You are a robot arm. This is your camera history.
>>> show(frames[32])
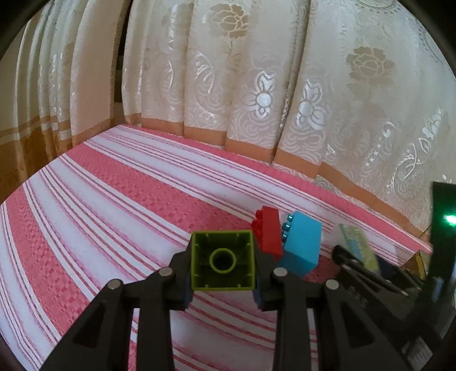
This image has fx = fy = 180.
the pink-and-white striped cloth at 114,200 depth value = 19 cm
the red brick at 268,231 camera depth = 16 cm
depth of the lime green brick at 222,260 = 9 cm
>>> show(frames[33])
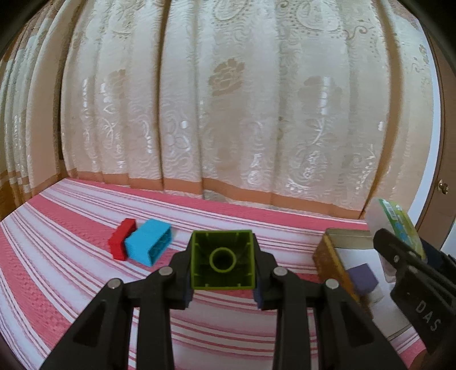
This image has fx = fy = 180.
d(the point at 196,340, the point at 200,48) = 48 cm
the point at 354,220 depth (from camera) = 37 cm
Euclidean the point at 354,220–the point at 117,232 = 52 cm
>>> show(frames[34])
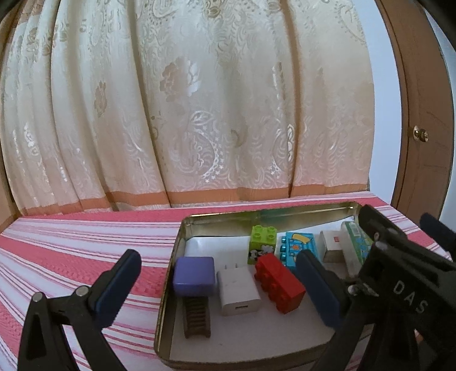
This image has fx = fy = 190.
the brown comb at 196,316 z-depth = 13 cm
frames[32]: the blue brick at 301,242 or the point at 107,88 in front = The blue brick at 301,242
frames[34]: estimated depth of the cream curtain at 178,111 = 32 cm
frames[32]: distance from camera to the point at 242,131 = 30 cm
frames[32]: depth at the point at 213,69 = 25 cm
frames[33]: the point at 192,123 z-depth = 31 cm
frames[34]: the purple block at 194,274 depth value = 16 cm
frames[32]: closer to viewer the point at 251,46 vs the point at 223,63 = The point at 251,46
